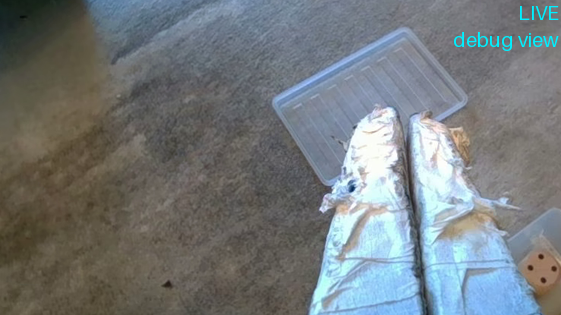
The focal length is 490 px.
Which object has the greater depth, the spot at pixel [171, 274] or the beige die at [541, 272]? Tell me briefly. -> Farther: the spot at pixel [171, 274]
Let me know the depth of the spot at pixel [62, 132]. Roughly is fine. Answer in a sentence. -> It's about 0.88 metres away.
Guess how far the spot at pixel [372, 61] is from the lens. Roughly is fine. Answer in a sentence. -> I'd say 0.82 metres.
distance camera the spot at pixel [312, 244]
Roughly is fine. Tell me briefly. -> Around 0.71 metres.
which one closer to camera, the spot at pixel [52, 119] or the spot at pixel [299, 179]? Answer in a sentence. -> The closer one is the spot at pixel [299, 179].
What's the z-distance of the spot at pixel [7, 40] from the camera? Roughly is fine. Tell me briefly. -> Roughly 0.99 metres.
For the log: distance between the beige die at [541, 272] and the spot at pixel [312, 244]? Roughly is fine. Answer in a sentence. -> They're about 0.32 metres apart.
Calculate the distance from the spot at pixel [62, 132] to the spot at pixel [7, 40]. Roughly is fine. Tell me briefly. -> Close to 0.25 metres.
